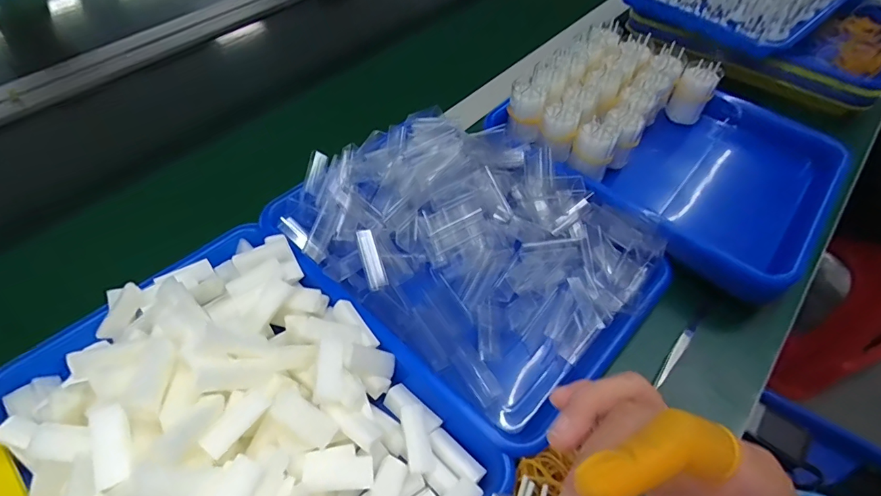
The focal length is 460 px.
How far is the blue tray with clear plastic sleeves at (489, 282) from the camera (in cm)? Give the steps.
Endpoints: (361, 144), (602, 372)
Actual size ≈ 31.3 cm
Size in the image = √((602 − 361)² + (372 − 144)²) = 332 px
Depth = focal length × actual size / size in the image = 460 × 31.3 / 332 = 43.4 cm
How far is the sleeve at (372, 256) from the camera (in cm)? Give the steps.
Endpoints: (362, 229), (380, 289)
Actual size ≈ 5.6 cm
Size in the image = √((380 − 362)² + (289 − 229)²) = 63 px
Depth = focal length × actual size / size in the image = 460 × 5.6 / 63 = 40.9 cm
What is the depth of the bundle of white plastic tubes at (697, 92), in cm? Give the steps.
Endpoints: (709, 61), (679, 124)
Actual size ≈ 8.1 cm
Size in the image = √((709 − 679)² + (124 − 61)²) = 70 px
Depth = focal length × actual size / size in the image = 460 × 8.1 / 70 = 53.2 cm
